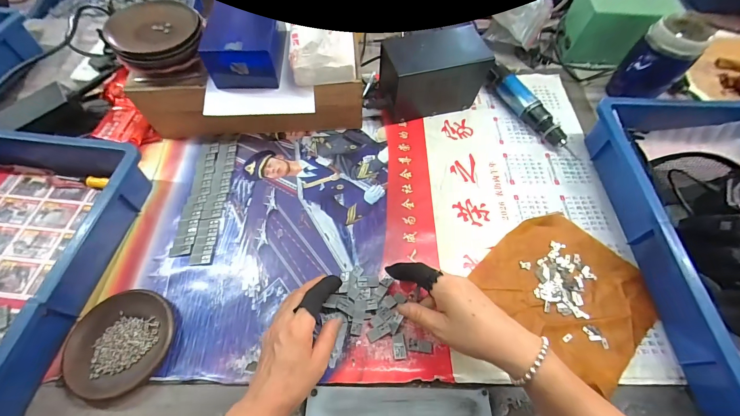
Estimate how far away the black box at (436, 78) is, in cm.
53.6
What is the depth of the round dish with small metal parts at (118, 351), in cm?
36.3
